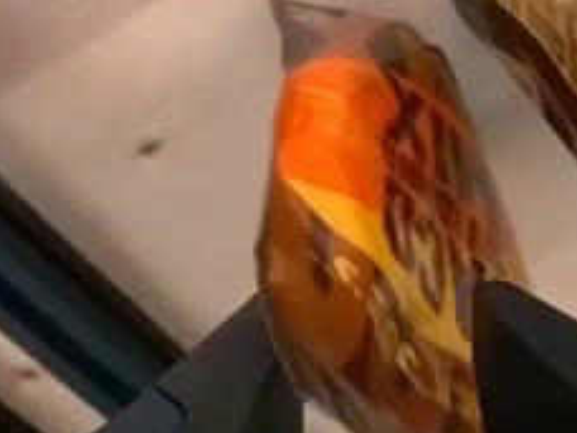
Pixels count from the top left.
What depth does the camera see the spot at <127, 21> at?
18.3 cm or so.

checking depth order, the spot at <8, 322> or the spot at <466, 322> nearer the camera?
The nearer one is the spot at <466, 322>.

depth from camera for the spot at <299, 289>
It's 9.7 cm away.

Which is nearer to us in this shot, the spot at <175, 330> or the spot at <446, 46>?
Pretty sure it's the spot at <446, 46>.

